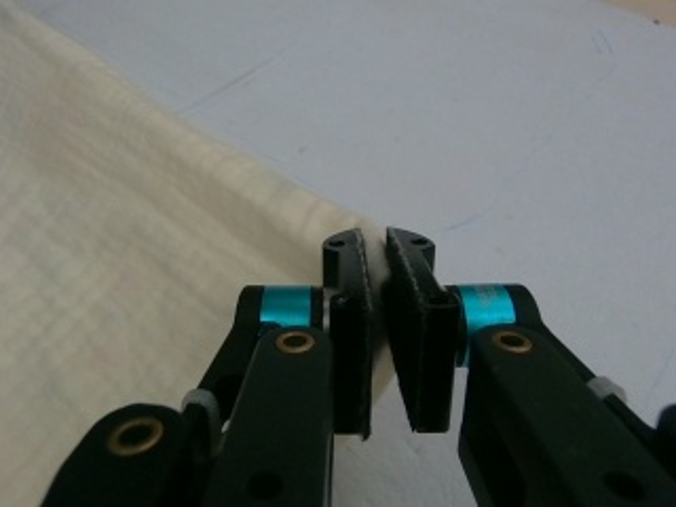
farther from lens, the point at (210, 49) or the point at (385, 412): The point at (210, 49).
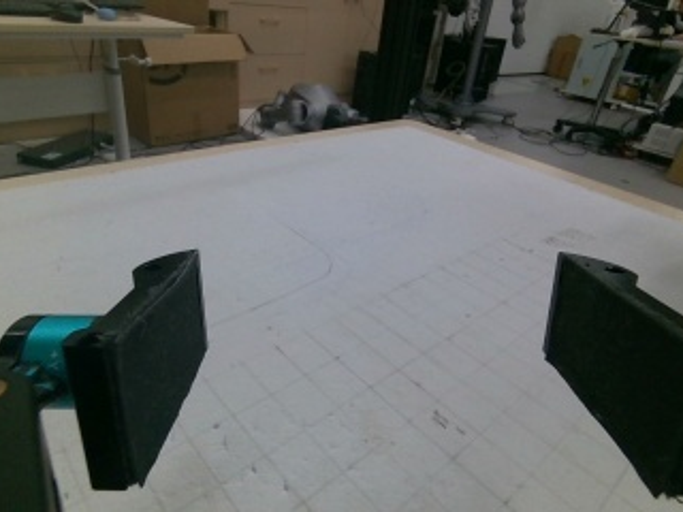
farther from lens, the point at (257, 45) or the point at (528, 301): The point at (257, 45).
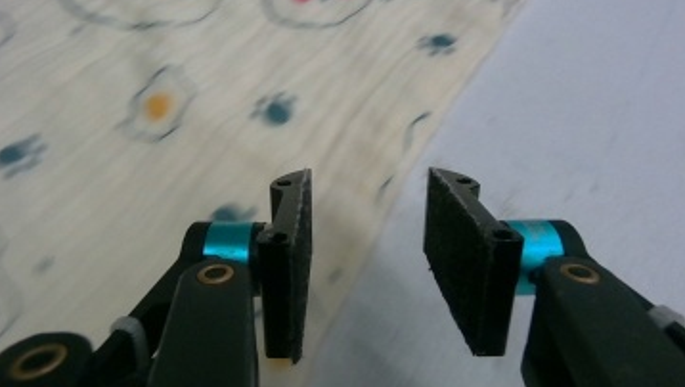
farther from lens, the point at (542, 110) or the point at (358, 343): The point at (542, 110).
